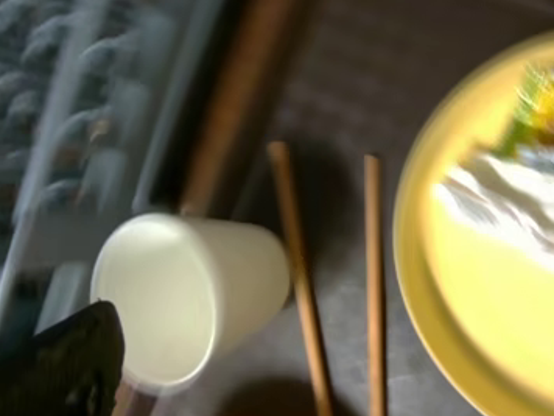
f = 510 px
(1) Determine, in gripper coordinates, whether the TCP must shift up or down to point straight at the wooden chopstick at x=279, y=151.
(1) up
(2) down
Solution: 2
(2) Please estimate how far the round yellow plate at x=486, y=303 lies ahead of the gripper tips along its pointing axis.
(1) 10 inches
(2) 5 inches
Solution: 2
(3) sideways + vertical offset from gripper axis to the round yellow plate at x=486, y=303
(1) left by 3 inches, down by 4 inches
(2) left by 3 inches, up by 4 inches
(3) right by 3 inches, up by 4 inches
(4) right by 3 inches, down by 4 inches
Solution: 4
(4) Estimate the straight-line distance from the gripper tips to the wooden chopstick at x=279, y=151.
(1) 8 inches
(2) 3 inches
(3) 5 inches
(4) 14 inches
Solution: 1
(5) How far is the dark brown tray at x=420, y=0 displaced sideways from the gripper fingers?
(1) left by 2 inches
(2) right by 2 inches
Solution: 2
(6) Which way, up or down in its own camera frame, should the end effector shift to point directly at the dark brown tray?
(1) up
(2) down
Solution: 1
